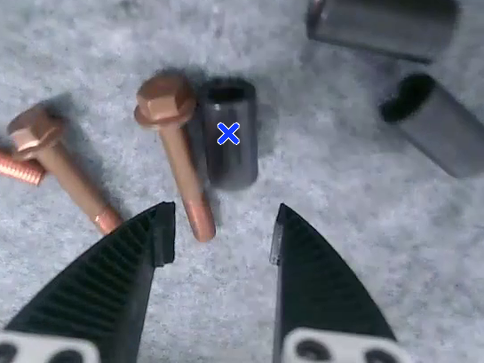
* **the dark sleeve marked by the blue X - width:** 17 mm
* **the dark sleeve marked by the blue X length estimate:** 38 mm
